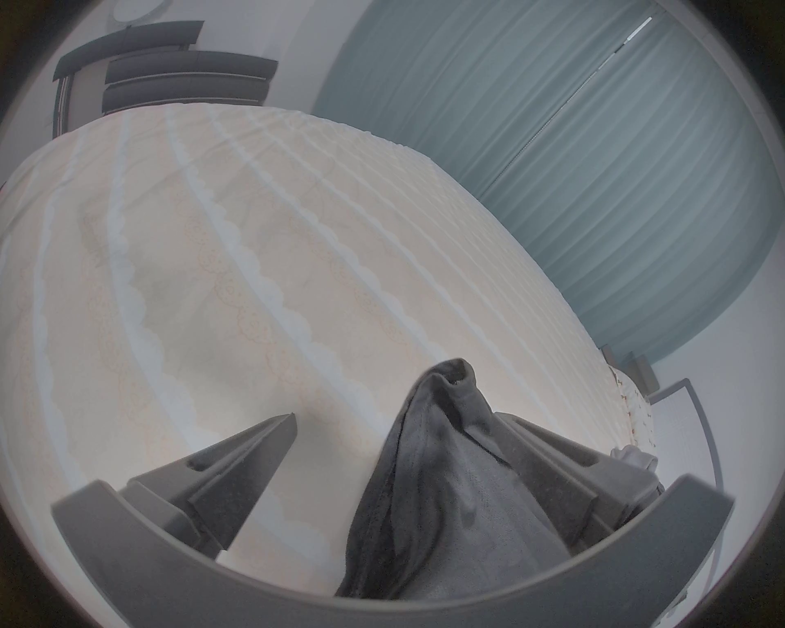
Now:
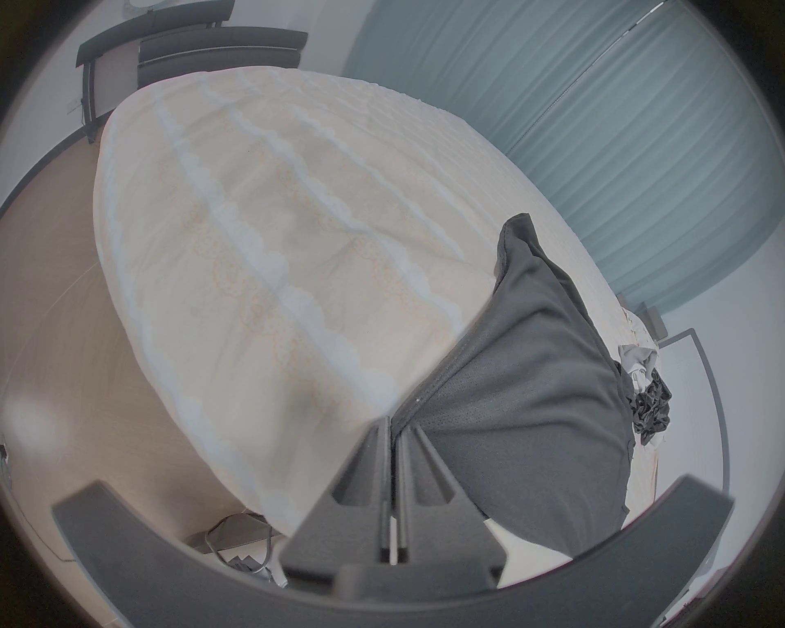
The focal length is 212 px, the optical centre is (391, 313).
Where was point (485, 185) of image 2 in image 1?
[399, 276]
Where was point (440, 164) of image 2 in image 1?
[256, 259]
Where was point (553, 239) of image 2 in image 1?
[534, 335]
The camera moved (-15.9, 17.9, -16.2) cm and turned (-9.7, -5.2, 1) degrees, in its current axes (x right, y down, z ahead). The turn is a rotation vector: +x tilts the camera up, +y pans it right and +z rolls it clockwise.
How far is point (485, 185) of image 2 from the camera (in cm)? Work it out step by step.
In image 1: (399, 276)
Lens distortion: too large to triangulate
Depth by eye ≈ 35.2 cm
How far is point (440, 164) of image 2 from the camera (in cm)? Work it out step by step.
In image 1: (256, 259)
Lens distortion: too large to triangulate
Depth by eye ≈ 28.8 cm
